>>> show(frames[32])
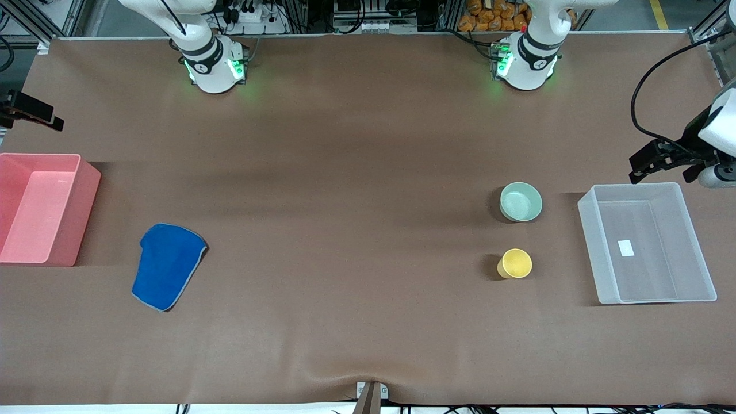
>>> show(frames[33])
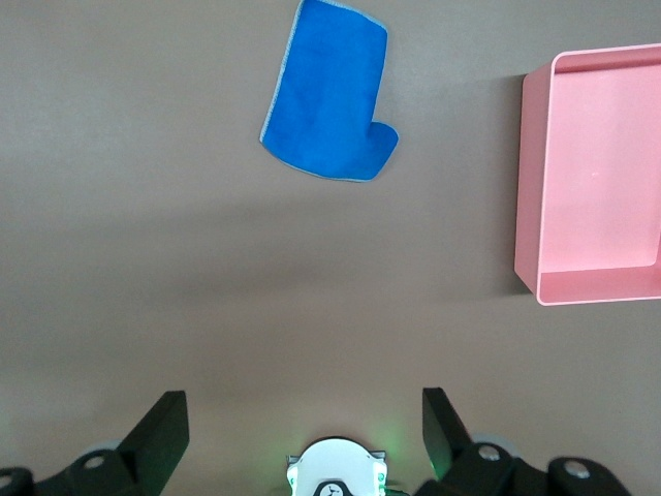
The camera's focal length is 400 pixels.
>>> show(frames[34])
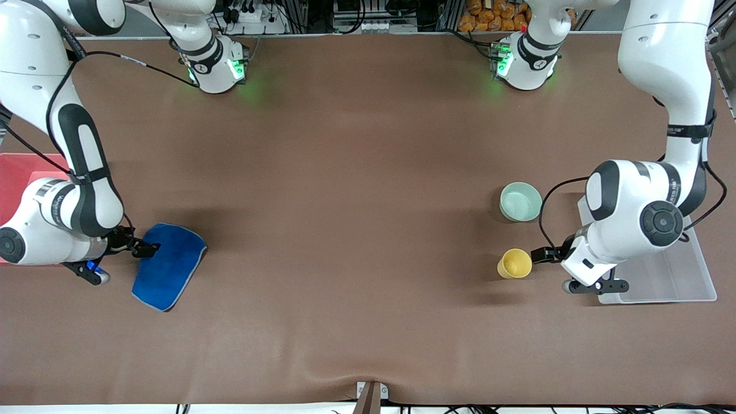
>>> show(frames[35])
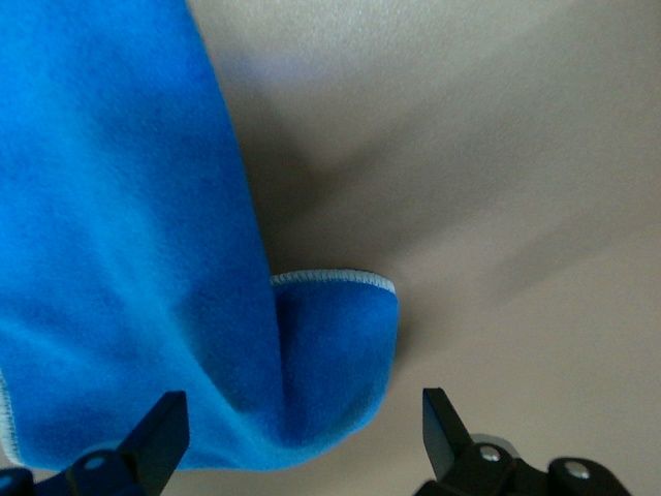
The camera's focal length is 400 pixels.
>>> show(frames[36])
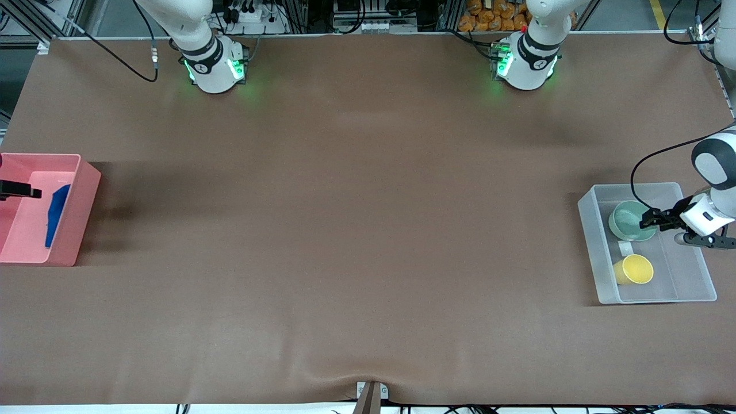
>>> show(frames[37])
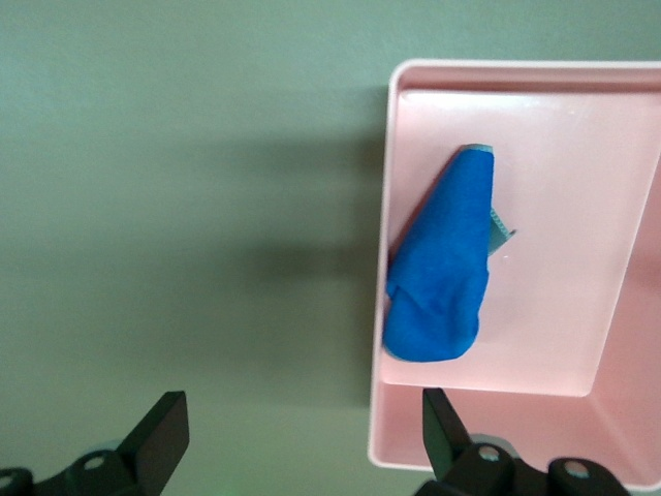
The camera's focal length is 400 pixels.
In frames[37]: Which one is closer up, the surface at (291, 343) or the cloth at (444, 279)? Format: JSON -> {"answer": "cloth at (444, 279)"}
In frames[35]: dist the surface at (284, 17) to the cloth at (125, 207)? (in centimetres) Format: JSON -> {"answer_cm": 8.5}
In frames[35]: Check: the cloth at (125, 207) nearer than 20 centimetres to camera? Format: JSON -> {"answer": true}
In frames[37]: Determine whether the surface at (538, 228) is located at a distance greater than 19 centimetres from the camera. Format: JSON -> {"answer": true}
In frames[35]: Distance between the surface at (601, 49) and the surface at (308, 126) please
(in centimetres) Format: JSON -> {"answer_cm": 11.1}
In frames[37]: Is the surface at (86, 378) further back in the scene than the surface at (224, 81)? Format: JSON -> {"answer": true}
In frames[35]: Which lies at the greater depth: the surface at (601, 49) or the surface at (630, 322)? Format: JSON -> {"answer": "surface at (630, 322)"}
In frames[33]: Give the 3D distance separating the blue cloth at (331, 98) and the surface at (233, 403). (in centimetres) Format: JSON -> {"answer_cm": 55.2}
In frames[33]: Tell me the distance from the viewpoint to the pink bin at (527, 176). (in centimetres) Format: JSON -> {"answer_cm": 56.4}
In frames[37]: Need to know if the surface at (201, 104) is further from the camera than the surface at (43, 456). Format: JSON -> {"answer": false}
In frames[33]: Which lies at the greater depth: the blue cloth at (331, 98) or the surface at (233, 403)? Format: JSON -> {"answer": "surface at (233, 403)"}
